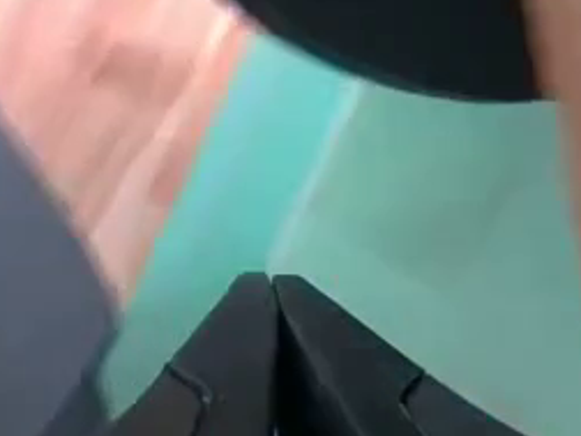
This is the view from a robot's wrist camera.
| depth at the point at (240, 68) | 21 cm |
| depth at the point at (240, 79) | 21 cm |
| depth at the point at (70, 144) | 23 cm |
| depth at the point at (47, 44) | 23 cm |
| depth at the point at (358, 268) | 21 cm |
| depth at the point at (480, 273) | 20 cm |
